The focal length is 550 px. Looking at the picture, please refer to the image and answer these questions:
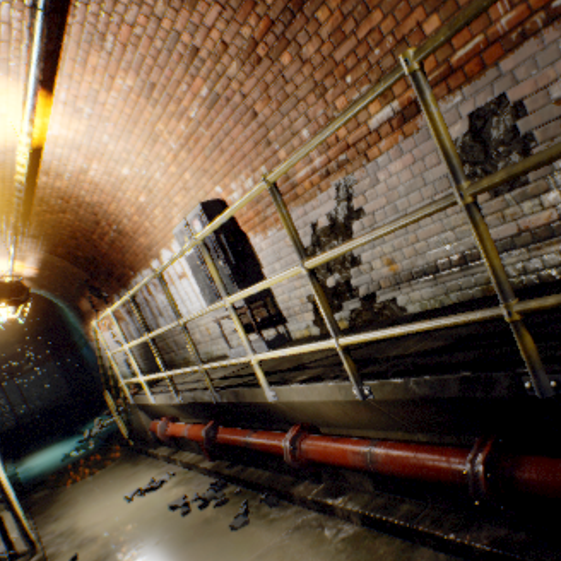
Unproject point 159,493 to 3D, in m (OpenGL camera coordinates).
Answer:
(-1.33, -2.47, -6.58)

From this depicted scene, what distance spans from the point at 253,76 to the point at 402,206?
1858mm

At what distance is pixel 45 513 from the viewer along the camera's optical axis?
831cm

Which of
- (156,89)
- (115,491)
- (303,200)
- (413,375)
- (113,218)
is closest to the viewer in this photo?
(413,375)

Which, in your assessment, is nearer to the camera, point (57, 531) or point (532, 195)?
point (532, 195)

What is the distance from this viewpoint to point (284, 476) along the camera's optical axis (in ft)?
15.6

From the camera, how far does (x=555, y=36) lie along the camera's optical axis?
276 centimetres

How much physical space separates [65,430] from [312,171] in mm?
17536

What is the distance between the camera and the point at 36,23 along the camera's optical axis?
4.80 metres

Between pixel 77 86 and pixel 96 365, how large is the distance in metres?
14.2

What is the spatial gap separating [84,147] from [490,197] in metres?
6.00

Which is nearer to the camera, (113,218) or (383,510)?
(383,510)

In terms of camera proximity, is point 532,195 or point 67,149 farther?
point 67,149

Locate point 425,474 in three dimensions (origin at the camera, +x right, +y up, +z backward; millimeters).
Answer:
(779, -1037, -2798)

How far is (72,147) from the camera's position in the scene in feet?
26.1

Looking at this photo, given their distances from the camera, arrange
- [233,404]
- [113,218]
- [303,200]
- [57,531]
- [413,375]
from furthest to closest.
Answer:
[113,218], [57,531], [303,200], [233,404], [413,375]

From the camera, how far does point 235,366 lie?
6546 millimetres

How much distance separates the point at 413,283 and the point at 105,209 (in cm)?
656

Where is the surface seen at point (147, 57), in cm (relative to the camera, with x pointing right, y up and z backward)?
(-121, 213, -562)

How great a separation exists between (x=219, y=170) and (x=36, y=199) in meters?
4.95

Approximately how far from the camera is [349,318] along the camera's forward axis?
542 centimetres

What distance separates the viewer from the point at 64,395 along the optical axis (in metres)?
22.0

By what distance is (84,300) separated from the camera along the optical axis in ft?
51.6
